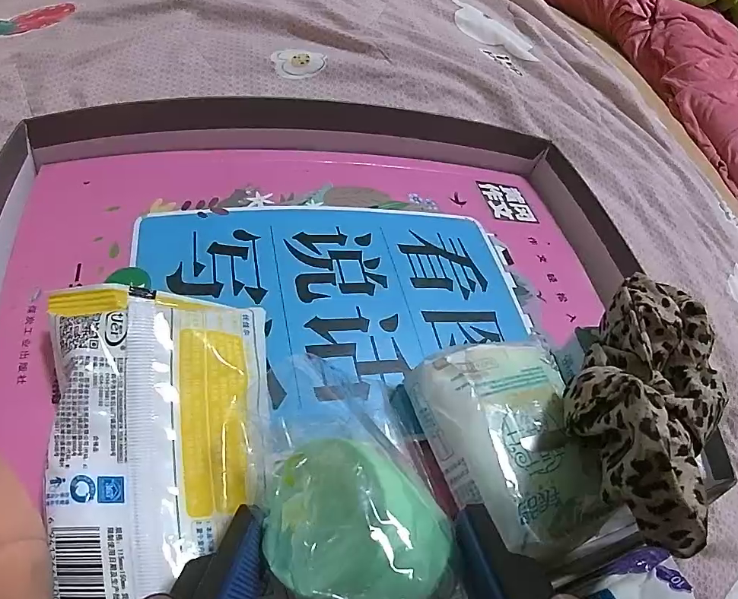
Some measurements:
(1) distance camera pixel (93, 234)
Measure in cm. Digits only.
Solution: 17.5
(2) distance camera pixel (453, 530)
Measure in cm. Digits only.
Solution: 10.3
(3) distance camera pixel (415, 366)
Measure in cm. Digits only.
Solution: 17.5
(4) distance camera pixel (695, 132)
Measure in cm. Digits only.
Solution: 60.0
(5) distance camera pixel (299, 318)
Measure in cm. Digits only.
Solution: 17.4
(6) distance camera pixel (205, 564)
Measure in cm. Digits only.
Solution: 8.1
